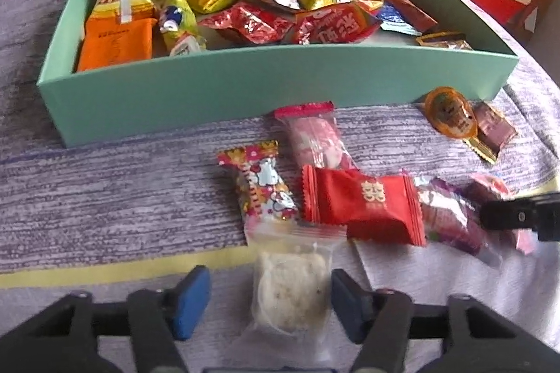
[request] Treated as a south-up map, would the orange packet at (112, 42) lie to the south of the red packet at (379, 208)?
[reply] Yes.
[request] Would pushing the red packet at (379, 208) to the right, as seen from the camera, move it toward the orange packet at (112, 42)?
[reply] No.
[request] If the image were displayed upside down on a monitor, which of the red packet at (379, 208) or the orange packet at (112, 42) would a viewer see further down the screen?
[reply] The orange packet.
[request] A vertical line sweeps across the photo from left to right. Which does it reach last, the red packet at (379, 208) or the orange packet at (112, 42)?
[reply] The red packet.
